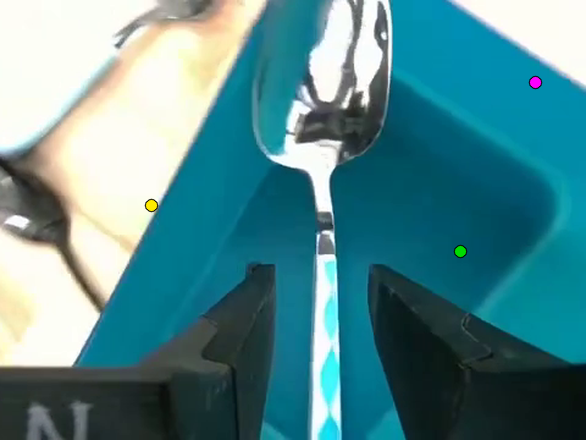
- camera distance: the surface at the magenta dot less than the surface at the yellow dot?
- Yes.
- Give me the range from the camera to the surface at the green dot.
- 16.1 centimetres.
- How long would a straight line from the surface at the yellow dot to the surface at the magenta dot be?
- 16.5 centimetres.
